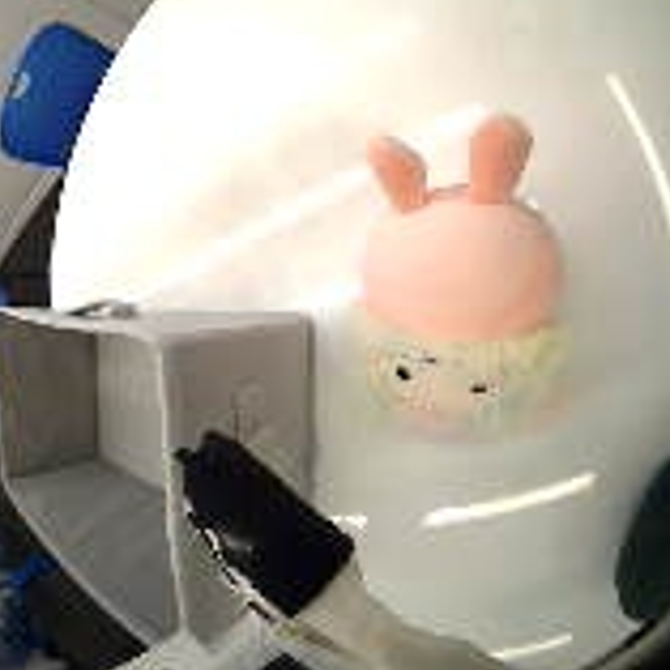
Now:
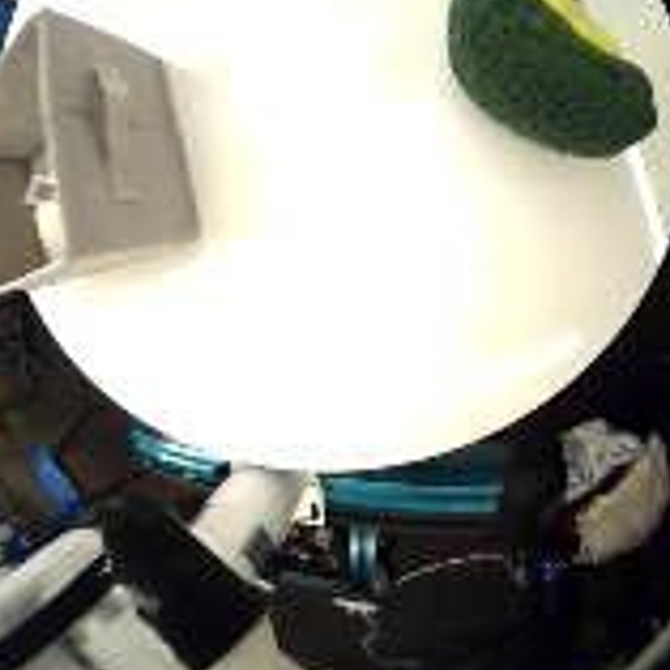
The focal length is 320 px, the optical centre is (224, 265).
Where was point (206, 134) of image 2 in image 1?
[355, 464]
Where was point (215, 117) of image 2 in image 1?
[374, 453]
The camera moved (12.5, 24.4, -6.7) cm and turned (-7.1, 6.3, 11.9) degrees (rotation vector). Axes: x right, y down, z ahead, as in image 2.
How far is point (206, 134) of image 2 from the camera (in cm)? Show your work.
Match in image 1: (355, 464)
Lens distortion: too large to triangulate
Depth ≈ 31.6 cm
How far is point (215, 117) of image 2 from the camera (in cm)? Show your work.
Match in image 1: (374, 453)
Lens distortion: too large to triangulate
Depth ≈ 30.7 cm
